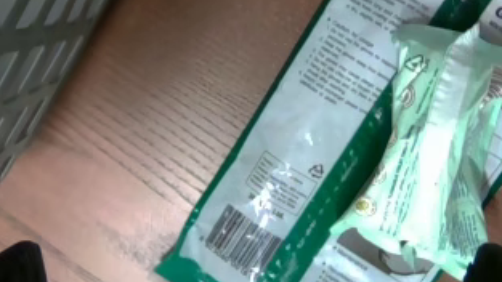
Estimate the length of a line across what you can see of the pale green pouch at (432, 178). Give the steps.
Actual span: about 11.2 cm
Endpoints: (403, 256), (485, 42)
Apparent span = sqrt((485 - 403)^2 + (256 - 42)^2) = 229 px
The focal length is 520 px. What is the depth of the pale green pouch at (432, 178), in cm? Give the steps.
Depth = focal length * actual span / apparent span = 520 * 11.2 / 229 = 25.4 cm
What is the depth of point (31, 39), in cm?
20.2
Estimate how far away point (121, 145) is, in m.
0.315
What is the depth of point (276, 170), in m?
0.289
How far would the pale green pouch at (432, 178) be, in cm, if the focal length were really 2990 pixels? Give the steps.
Depth = focal length * actual span / apparent span = 2990 * 11.2 / 229 = 146.2 cm
